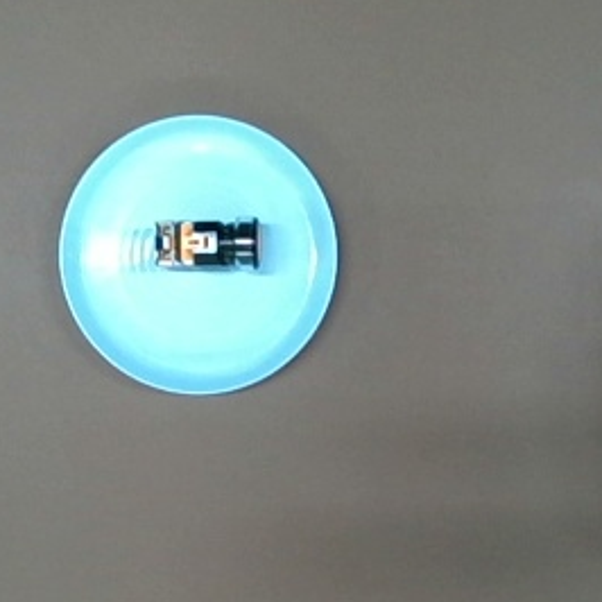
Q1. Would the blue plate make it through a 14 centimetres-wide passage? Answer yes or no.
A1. no

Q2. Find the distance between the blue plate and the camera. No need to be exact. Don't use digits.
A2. sixty centimetres

